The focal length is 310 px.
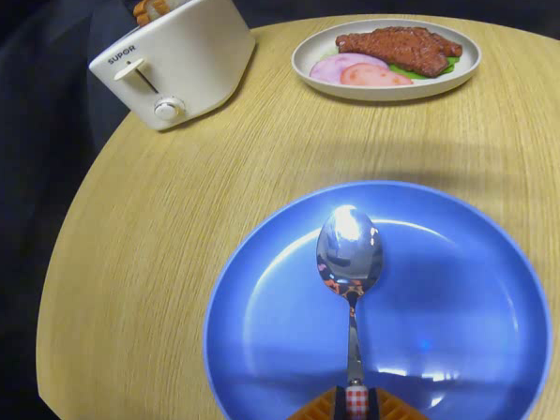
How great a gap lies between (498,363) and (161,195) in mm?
330

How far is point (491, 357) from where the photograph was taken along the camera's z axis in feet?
0.397

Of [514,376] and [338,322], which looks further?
[338,322]

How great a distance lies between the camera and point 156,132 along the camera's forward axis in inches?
15.25

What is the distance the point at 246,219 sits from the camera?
0.809 feet

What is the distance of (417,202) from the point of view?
17.3 centimetres

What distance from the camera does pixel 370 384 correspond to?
0.143m

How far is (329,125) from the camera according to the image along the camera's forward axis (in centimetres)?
27.3

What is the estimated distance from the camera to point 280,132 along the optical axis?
28.9 cm

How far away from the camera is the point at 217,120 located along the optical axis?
1.123 feet

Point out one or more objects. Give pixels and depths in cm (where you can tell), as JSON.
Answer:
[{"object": "table", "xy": [143, 229], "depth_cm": 29.4}, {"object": "blue plate", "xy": [481, 313], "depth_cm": 13.7}, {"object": "spoon", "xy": [350, 262], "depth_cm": 16.8}, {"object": "white toaster", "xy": [176, 56]}]

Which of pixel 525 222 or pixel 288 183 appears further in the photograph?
pixel 288 183

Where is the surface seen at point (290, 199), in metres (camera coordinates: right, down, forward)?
(0.008, -0.010, 0.241)

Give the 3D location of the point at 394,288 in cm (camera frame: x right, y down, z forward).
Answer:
(6.7, 5.3, 16.8)

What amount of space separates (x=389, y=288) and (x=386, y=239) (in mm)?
36

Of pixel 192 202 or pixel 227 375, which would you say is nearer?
pixel 227 375

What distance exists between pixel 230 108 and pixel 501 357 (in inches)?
14.75

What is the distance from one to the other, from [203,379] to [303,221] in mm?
151
